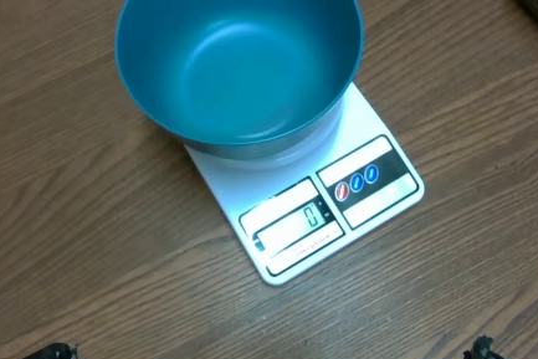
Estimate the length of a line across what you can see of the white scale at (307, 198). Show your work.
True span ≈ 15.0 cm
Edges: (229, 219), (385, 128)
Apparent span = sqrt((385 - 229)^2 + (219 - 128)^2) = 181 px
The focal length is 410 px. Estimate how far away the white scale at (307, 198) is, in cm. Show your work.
Distance = focal length * true span / apparent span = 410 * 15.0 / 181 = 34.0 cm
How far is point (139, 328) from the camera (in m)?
0.320
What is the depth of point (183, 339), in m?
0.317
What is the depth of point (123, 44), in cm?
27.0
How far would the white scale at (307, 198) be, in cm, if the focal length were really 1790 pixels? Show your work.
Distance = focal length * true span / apparent span = 1790 * 15.0 / 181 = 148.3 cm
